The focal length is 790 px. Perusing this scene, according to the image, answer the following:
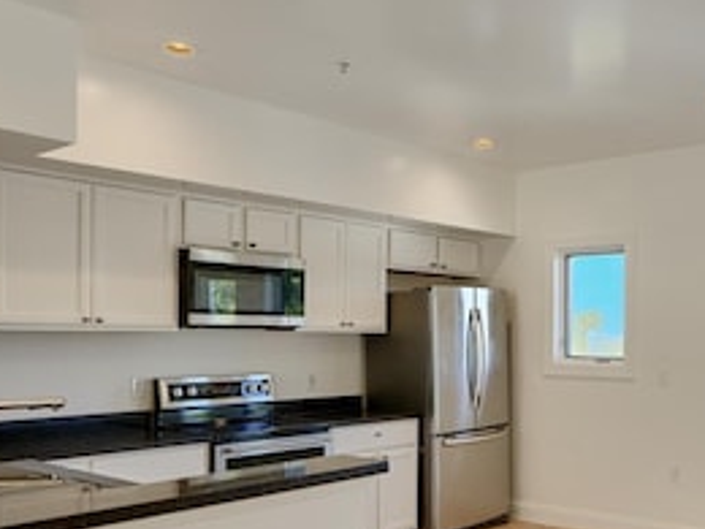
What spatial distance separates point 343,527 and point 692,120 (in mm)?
3284

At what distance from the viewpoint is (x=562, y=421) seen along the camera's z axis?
5.32 metres

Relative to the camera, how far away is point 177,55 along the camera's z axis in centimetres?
375

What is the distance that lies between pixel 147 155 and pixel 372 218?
1.56m

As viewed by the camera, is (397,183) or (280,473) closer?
(280,473)

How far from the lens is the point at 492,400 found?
537cm

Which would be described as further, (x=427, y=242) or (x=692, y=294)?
(x=427, y=242)

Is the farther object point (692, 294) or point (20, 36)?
point (692, 294)

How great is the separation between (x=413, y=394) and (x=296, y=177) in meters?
1.58

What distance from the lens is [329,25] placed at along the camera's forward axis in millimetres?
3273

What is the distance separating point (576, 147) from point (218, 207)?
2.17m

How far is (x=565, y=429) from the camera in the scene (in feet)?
17.4

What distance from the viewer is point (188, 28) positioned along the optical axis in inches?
135

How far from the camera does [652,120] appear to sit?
168 inches

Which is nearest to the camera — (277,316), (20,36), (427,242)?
(20,36)

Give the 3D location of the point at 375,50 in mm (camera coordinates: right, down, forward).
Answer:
(127, -879, 3482)

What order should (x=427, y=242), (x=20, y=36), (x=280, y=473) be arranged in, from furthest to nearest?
(x=427, y=242)
(x=20, y=36)
(x=280, y=473)

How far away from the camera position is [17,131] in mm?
3293

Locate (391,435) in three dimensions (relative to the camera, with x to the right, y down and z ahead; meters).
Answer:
(0.26, 1.07, 4.97)

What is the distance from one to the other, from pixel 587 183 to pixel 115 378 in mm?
3134

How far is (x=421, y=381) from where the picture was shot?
5.08 metres

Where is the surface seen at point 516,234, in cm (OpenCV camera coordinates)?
(120, -22, 572)

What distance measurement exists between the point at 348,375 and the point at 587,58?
2926mm
